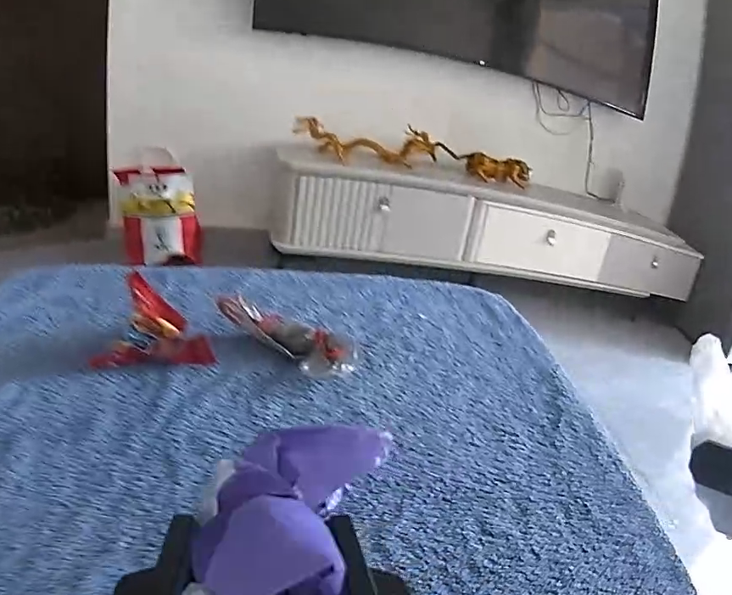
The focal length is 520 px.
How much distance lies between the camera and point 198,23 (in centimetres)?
147.4

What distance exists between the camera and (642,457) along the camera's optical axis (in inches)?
45.82

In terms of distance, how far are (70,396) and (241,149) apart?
1482mm

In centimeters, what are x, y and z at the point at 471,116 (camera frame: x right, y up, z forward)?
(39.5, 65.5, 178.5)

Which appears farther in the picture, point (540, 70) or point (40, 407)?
point (540, 70)

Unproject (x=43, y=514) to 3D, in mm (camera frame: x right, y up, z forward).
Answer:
(-181, -120, 236)

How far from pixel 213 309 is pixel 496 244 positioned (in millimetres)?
1388

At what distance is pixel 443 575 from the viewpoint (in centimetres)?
26.0

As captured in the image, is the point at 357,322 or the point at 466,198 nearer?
the point at 357,322

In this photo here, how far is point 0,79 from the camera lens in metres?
1.839

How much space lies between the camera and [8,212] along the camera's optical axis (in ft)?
5.912

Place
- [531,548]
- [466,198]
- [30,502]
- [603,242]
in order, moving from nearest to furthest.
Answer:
[30,502]
[531,548]
[466,198]
[603,242]

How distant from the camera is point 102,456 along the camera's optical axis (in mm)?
289

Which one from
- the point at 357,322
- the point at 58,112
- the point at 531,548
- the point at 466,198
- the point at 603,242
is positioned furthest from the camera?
the point at 58,112

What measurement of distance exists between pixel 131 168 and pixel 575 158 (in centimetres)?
163.5

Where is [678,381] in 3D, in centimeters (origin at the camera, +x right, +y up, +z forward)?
(112.1, -23.3, 159.6)

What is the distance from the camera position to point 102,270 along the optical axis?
0.522 metres

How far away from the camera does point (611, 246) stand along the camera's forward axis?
71.12 inches

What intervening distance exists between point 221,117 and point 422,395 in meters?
1.482

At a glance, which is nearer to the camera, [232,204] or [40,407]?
[40,407]

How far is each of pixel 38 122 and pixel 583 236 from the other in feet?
7.639

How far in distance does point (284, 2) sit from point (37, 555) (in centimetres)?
164.3

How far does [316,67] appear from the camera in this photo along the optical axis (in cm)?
160.9
